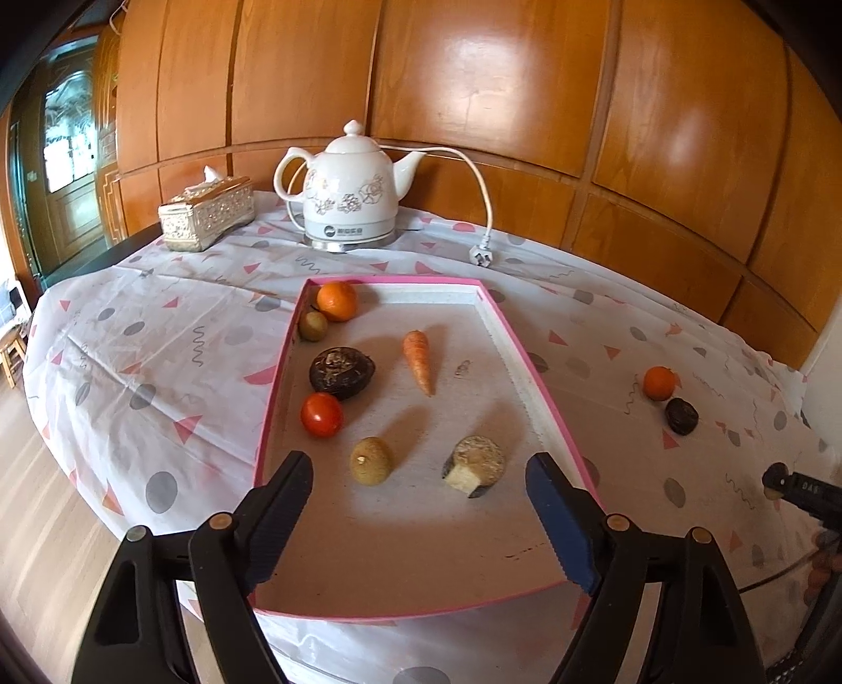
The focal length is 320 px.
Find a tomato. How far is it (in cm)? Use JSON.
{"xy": [320, 409], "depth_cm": 19.3}
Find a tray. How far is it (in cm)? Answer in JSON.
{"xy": [404, 547], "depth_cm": 15.7}
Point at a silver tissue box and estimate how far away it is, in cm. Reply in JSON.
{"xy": [194, 219], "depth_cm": 40.1}
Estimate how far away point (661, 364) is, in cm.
33.7
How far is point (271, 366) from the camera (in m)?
0.254
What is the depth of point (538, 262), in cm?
47.9
